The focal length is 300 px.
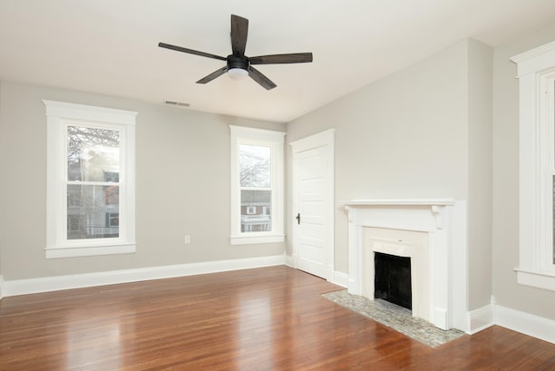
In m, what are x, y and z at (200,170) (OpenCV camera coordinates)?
(-1.32, -0.25, 5.14)

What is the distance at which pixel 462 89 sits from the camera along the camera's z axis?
2.90 m

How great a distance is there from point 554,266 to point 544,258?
0.08m

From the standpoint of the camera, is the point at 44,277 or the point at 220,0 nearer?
the point at 220,0

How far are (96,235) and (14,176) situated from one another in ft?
4.16

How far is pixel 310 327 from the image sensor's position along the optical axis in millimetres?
2913

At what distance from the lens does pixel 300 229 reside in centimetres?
537

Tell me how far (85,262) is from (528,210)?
535cm

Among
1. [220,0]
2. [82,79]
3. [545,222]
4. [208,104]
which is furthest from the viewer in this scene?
[208,104]

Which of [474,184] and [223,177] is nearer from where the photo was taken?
[474,184]

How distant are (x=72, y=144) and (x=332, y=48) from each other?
386 cm

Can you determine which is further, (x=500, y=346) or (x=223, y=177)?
(x=223, y=177)

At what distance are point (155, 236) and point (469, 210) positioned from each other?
4.23m

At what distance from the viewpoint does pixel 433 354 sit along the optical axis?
95.6 inches

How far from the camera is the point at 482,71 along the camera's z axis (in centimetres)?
298

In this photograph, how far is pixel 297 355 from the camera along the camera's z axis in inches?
94.7

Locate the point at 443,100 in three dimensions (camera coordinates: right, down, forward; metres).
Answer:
(1.69, -0.87, 3.08)

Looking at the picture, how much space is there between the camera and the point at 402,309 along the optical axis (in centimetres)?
336

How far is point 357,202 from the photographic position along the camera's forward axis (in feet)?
12.4

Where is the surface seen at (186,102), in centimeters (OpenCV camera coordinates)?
(-142, -130, 465)

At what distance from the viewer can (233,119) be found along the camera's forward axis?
5.42 metres

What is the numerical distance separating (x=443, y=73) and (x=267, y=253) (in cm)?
398

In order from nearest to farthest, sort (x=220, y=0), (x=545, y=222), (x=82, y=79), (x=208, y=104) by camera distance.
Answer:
(x=220, y=0), (x=545, y=222), (x=82, y=79), (x=208, y=104)
